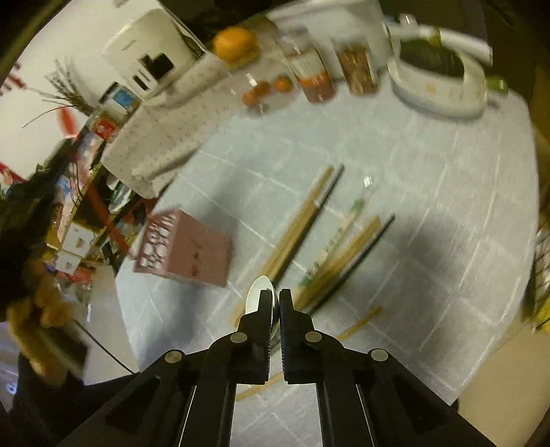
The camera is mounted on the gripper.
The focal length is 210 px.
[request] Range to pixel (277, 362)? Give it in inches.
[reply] 7.9 in.
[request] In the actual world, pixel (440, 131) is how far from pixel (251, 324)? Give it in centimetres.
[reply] Best guess: 31.8 cm.
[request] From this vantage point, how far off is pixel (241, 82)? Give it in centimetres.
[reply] Roughly 31.5 cm from the viewpoint.
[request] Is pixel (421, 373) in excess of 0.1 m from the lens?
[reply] Yes
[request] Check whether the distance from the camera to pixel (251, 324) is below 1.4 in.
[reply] No
